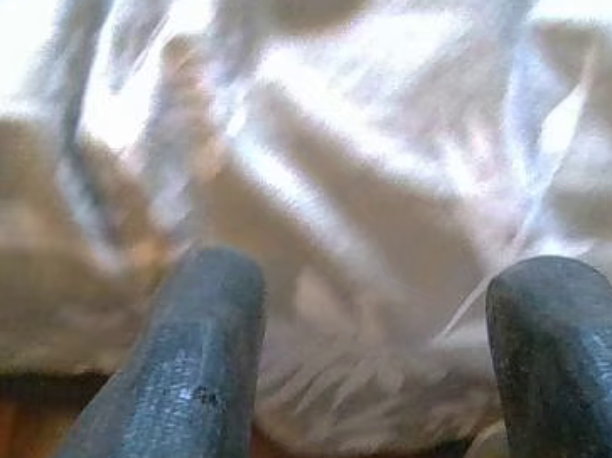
Please give distance of pixel 381,265 from pixel 408,91. (in cm) Just the number.
4.9
Depth of pixel 408,91 from the viewer (cm)? Just the number.
18.5
Pixel 2,239 is how far from the camera (cm)? Just the number.
20.4
Pixel 594,207: less than 9.7 centimeters from camera?
no
From pixel 302,251, how far is pixel 594,207 (cm)? Just the number.
8.1
how far away is pixel 312,181 from the camera in this shot
(in cm) Just the number.
18.7
